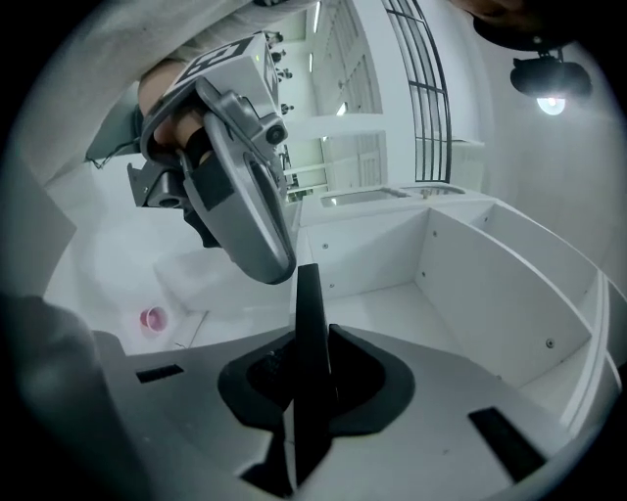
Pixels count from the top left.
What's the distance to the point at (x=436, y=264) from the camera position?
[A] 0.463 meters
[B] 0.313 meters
B
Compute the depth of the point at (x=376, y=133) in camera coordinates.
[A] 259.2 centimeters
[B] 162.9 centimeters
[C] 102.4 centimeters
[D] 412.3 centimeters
B
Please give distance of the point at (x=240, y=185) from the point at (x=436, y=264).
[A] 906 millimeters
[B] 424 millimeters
B
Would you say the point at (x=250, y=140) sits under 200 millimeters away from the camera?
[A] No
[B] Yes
B
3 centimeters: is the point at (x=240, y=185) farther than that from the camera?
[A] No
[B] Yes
B
